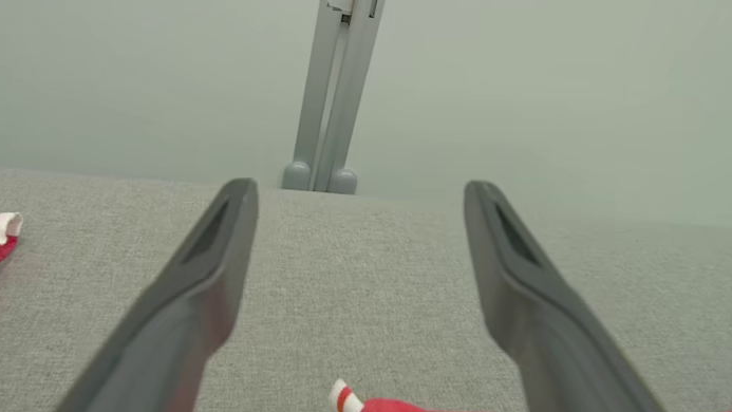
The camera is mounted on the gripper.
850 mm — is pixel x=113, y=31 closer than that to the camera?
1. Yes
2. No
1
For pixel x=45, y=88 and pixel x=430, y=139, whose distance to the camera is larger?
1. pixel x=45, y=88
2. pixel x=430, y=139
2
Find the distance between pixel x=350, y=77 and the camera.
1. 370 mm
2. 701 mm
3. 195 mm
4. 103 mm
2
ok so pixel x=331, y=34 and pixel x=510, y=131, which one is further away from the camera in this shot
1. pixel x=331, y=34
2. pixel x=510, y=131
2
